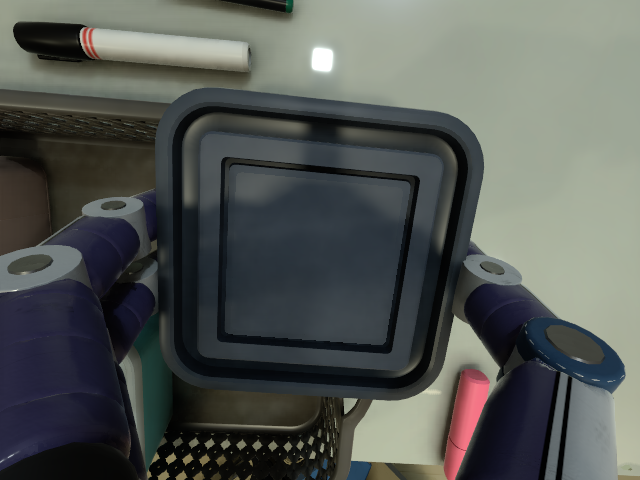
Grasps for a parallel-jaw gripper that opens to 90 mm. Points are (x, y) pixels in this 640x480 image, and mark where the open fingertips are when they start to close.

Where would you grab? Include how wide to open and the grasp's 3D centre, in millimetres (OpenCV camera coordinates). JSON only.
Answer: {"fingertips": [[141, 17], [145, 84]], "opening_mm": 39, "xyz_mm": [-112, -120, 201]}

